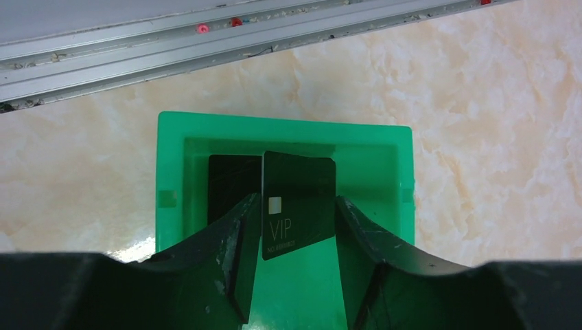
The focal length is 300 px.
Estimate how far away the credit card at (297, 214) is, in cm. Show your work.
Physical size ≈ 4.7 cm
Opposite edges: (297, 249), (299, 156)
Size in pixels = sqrt((299 - 297)^2 + (249 - 156)^2) = 93 px
Depth = focal length * physical size / size in pixels = 300 * 4.7 / 93 = 15.2 cm
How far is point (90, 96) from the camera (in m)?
0.179
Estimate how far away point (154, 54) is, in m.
0.206
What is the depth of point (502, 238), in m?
0.267
